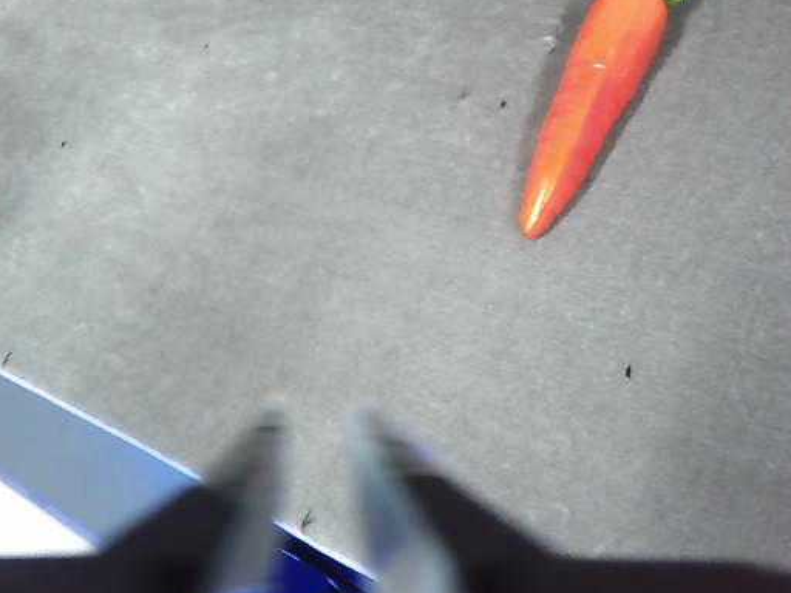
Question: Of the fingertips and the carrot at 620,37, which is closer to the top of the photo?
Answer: The carrot at 620,37.

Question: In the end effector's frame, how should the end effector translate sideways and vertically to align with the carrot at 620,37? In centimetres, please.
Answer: Right: 14.9cm, up: 6.2cm.

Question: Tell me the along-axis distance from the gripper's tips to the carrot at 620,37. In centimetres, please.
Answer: 25.3cm.

